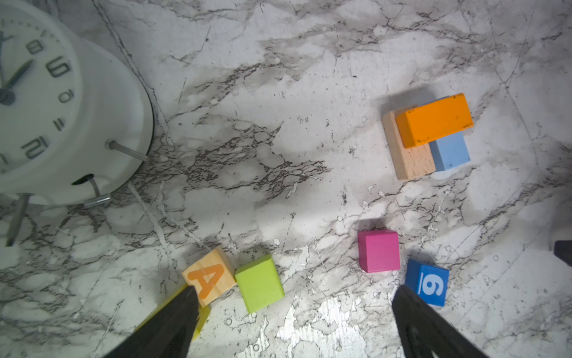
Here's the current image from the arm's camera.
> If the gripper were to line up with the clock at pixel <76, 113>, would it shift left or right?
left
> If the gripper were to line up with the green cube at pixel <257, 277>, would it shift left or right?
left
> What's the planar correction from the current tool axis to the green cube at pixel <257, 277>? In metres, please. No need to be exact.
0.03 m to the left, 0.04 m down
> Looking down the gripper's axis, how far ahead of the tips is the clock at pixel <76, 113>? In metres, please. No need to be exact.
about 0.05 m
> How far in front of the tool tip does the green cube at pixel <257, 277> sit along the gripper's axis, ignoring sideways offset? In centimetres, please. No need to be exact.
about 5 cm
